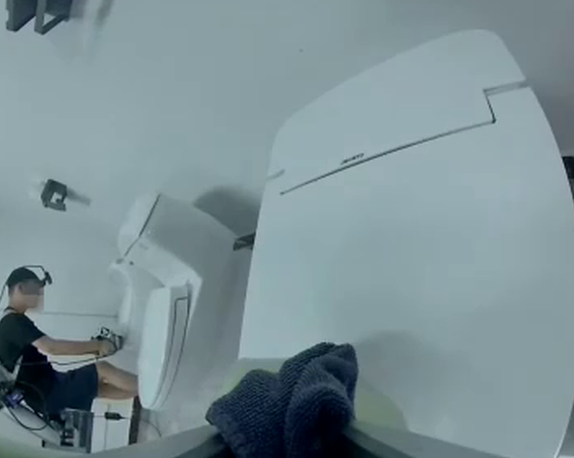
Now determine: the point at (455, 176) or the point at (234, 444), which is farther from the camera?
The point at (455, 176) is further away.
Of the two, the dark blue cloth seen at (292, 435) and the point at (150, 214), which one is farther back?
Probably the point at (150, 214).
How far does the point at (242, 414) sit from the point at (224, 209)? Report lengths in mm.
About 1115 mm.
